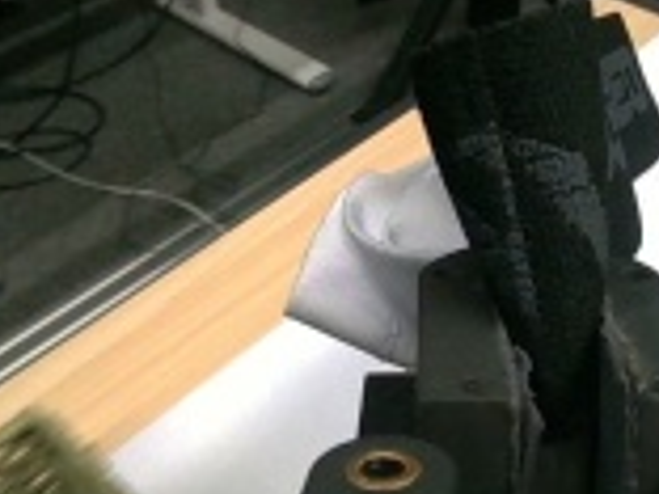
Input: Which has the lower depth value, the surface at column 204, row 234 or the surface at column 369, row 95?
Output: The nearer one is the surface at column 204, row 234.
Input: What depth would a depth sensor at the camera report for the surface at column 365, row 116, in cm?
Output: Looks like 175cm.
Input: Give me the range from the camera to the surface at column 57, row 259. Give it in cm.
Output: I'd estimate 155cm.
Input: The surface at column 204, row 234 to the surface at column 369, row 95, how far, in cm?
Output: Close to 47cm.
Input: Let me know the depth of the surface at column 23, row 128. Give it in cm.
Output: Looks like 182cm.
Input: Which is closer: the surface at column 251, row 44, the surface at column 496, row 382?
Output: The nearer one is the surface at column 496, row 382.
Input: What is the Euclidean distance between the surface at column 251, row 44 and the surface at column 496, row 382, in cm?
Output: About 190cm.
